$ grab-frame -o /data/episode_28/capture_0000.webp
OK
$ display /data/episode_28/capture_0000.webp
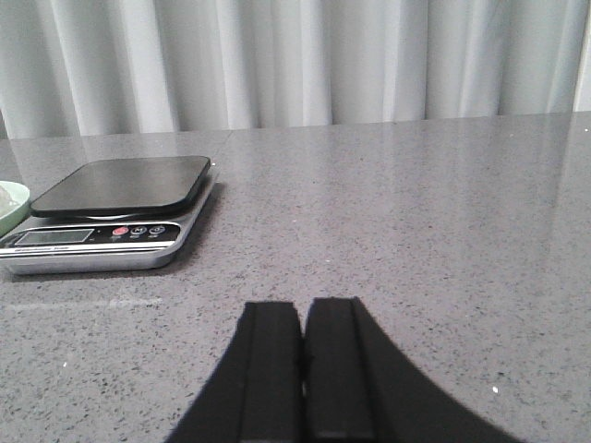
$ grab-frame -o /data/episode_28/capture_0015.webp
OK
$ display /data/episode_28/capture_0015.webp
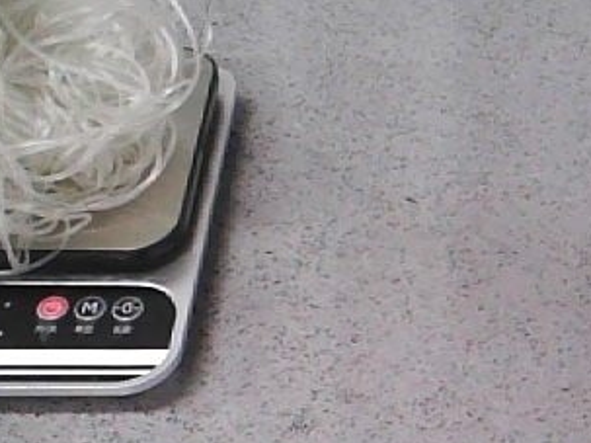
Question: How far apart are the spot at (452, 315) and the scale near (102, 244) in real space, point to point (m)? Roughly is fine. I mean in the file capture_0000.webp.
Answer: 0.25 m

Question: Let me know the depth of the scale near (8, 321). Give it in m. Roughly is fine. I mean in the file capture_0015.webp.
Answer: 0.39 m

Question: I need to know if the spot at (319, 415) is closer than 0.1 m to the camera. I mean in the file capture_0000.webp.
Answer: Yes

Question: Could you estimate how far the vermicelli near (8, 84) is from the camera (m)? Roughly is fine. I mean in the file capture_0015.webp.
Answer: 0.39 m

